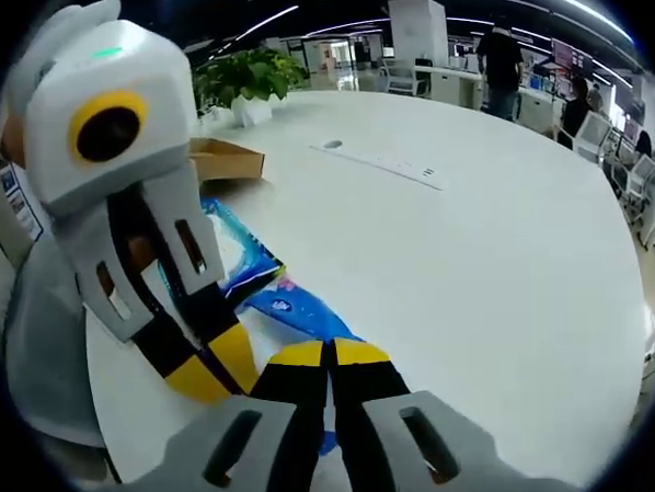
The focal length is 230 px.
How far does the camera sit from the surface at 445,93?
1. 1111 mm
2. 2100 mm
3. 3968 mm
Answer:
2
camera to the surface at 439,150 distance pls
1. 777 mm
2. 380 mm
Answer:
2
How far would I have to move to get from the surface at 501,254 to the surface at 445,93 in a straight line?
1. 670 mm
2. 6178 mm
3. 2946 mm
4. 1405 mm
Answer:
3
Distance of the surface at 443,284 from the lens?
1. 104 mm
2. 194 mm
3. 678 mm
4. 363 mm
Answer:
2
